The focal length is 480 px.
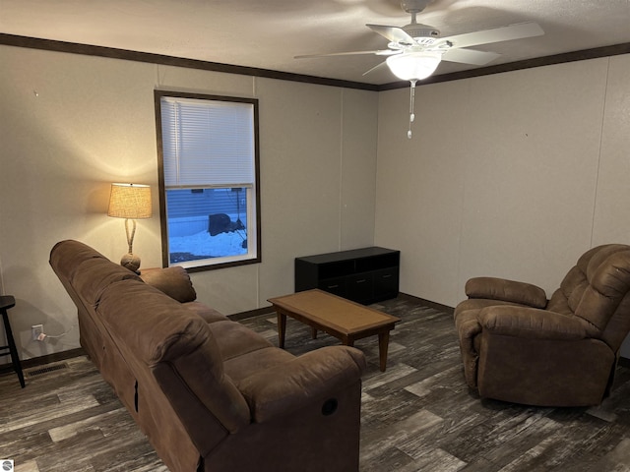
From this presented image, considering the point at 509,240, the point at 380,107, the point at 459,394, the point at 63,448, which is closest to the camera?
the point at 63,448

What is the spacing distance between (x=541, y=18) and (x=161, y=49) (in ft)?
8.89

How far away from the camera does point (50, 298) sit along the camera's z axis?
145 inches

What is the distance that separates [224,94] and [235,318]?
2131mm

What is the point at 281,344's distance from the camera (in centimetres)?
402

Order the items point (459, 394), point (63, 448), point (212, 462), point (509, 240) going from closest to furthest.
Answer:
1. point (212, 462)
2. point (63, 448)
3. point (459, 394)
4. point (509, 240)

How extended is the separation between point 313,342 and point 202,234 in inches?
59.4

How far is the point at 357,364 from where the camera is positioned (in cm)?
219

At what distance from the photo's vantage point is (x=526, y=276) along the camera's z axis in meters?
4.32

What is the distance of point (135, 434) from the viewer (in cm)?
276

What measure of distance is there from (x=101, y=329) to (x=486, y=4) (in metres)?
2.70

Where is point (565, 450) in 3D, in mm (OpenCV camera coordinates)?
(1384, 1188, 2631)

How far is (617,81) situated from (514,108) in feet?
2.70

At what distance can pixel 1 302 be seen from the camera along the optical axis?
3.23 meters

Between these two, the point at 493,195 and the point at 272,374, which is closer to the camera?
the point at 272,374

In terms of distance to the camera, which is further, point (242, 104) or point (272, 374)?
point (242, 104)

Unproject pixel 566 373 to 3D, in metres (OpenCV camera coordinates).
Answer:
(1.55, 0.85, 2.93)

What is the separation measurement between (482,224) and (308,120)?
203 cm

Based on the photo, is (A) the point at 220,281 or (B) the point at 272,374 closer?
(B) the point at 272,374

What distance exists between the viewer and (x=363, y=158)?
5453 millimetres

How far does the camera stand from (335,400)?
215cm

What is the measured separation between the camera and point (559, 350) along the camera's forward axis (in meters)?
2.91

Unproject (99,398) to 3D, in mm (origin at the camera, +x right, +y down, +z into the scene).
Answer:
(-1428, 1082, 3162)
